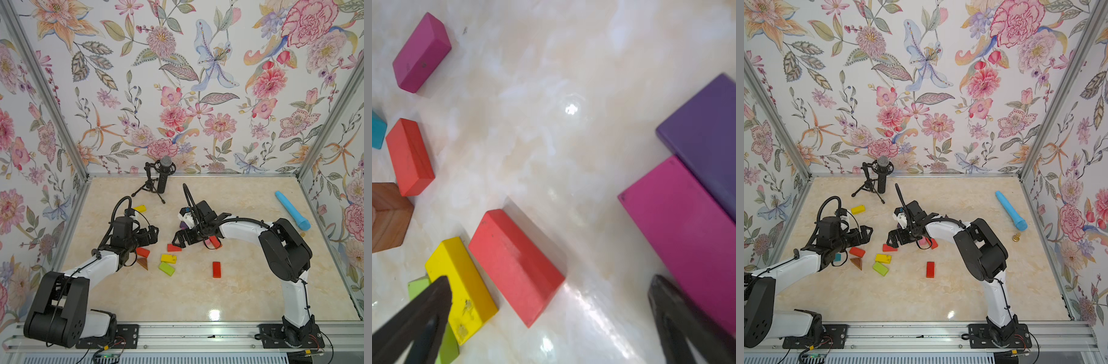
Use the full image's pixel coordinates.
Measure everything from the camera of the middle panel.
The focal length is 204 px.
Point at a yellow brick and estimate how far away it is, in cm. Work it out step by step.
Position in the image: (463, 283)
Edge pixels: (437, 248), (479, 328)
Span in pixels = √((479 - 437)² + (328 - 248)²) = 90 px
Actual span ≈ 5.9 cm
Depth = focal length × actual span / span in pixels = 204 × 5.9 / 90 = 13.4 cm
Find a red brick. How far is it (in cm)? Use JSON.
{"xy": [516, 264], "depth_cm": 11.6}
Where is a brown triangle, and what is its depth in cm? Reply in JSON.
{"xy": [383, 217], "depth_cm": 17.2}
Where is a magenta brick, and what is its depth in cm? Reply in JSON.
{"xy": [706, 243], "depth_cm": 7.5}
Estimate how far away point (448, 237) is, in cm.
16.8
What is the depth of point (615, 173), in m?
0.108
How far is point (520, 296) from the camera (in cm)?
11.5
